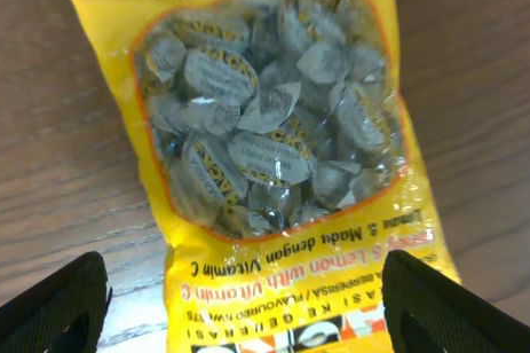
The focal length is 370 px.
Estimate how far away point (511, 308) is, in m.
0.155
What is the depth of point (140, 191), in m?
0.144
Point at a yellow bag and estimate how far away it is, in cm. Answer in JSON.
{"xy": [291, 194], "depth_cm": 11.7}
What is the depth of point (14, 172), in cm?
14.0
